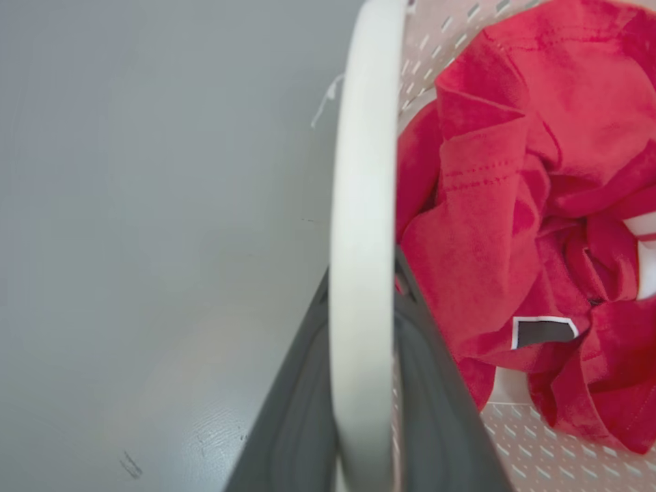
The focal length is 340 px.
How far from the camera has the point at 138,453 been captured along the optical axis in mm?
213

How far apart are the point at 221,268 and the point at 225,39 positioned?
0.500 feet

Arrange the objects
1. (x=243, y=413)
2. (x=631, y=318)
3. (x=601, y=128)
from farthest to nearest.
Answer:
(x=243, y=413) → (x=631, y=318) → (x=601, y=128)

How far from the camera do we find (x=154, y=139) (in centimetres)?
22.0

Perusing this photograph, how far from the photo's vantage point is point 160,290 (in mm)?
218

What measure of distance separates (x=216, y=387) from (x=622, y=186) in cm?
23.8

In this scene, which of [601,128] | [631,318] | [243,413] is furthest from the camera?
[243,413]

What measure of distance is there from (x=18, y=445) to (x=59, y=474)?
0.102 feet

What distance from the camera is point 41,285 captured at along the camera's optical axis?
216mm

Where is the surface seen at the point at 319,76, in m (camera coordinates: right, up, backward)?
(-0.006, 0.114, -0.223)

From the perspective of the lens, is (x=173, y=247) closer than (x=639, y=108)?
No

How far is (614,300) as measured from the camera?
14.1 cm

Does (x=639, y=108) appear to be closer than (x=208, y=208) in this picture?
Yes

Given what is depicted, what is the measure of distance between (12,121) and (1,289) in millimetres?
107

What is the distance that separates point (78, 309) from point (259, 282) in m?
0.112

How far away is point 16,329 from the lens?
0.214 meters

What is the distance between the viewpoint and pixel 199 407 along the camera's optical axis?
215 millimetres

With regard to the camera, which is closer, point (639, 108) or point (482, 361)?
point (639, 108)

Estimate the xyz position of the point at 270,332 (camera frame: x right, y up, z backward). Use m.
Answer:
(-0.036, -0.055, -0.218)

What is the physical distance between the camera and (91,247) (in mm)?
218

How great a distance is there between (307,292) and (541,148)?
0.154 metres

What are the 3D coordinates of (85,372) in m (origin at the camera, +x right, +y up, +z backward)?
(-0.149, -0.078, -0.215)

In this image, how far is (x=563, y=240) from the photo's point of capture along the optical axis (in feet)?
0.501
